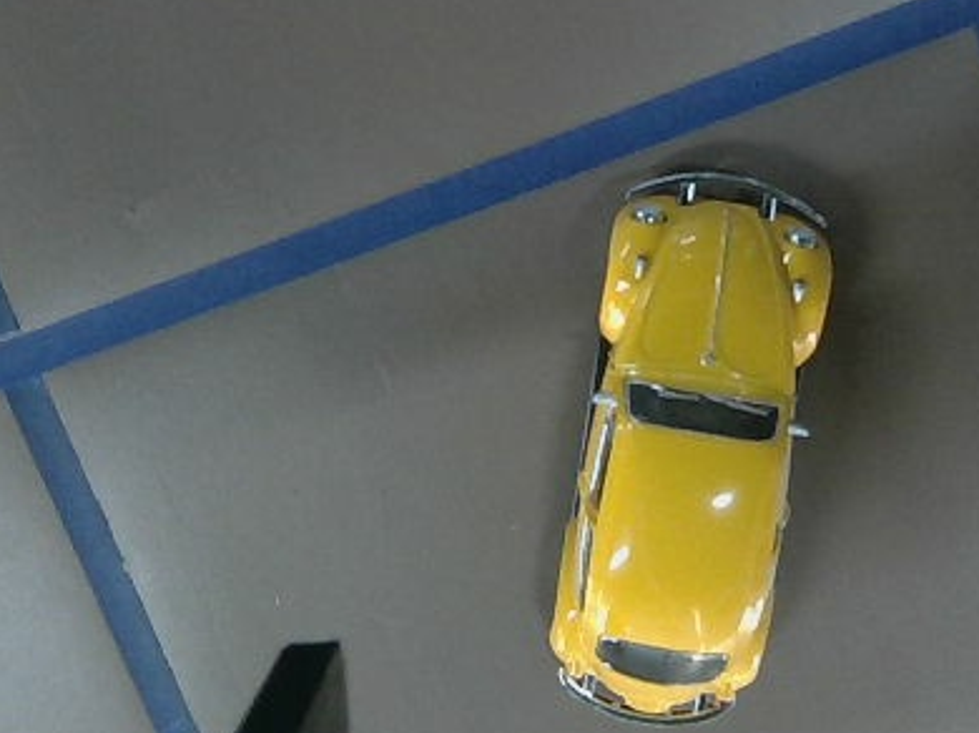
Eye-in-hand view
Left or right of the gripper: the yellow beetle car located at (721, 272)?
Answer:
Right.
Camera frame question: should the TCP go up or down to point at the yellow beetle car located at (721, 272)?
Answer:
Looks like up.
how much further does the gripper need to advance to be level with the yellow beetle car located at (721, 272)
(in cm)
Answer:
Roughly 7 centimeters ahead of the tips.
